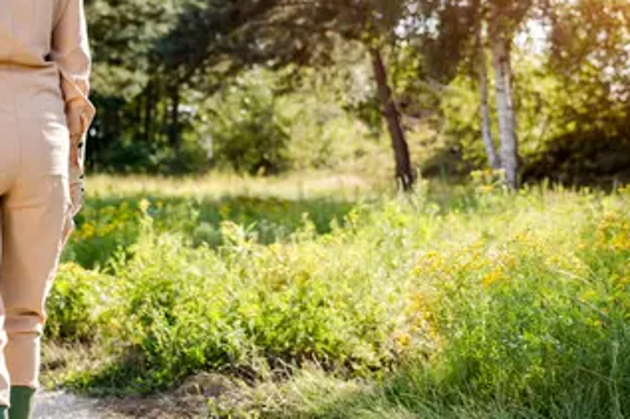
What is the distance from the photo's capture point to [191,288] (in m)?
6.44

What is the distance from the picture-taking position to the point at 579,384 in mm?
4890

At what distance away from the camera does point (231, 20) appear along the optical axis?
74.0ft

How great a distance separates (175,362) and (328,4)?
15.6 m

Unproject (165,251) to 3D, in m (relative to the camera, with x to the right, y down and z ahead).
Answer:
(-0.98, 0.27, 7.15)

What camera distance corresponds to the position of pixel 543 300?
17.8 ft

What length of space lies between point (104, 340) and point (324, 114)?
941 inches

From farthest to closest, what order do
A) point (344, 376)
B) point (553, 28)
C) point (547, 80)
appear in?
point (547, 80)
point (553, 28)
point (344, 376)

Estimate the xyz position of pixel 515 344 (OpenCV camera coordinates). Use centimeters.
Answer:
(91, 62, 510)

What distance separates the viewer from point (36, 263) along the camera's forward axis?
3929 millimetres

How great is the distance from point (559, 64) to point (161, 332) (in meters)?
12.6

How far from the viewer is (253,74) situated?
29387 millimetres

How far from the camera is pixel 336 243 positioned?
7276mm

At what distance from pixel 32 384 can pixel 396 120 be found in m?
18.1

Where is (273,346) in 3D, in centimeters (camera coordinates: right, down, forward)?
(-23, 74, 593)

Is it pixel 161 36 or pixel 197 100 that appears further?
pixel 197 100

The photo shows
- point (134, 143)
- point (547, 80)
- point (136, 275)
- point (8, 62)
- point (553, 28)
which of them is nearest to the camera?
point (8, 62)

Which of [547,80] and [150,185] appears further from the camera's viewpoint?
[547,80]

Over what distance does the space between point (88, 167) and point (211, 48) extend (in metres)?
6.74

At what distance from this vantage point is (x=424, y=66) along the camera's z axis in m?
18.2

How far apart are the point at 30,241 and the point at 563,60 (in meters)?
14.5

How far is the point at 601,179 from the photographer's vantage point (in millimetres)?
21121

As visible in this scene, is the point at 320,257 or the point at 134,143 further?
the point at 134,143
